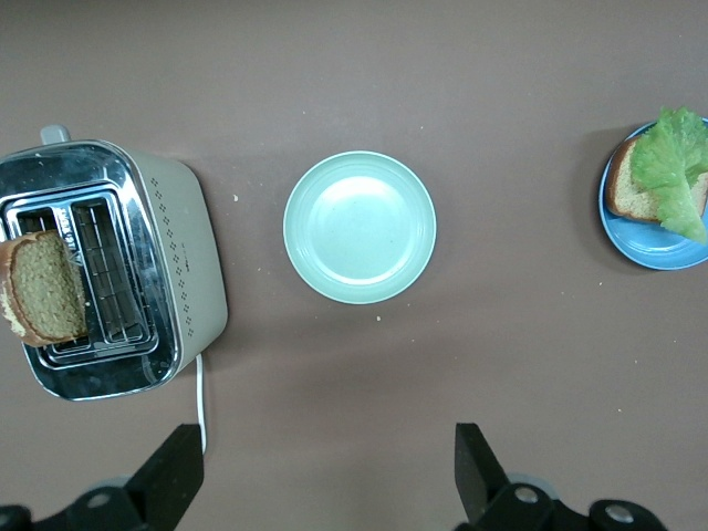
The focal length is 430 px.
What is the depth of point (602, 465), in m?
0.63
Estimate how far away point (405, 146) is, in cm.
56.8
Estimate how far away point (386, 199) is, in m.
0.57
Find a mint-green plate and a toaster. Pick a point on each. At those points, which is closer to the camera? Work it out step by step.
Mint-green plate: at (360, 227), depth ≈ 57.6 cm
Toaster: at (178, 266), depth ≈ 44.1 cm
Depths: 44.1 < 57.6
Closer: toaster
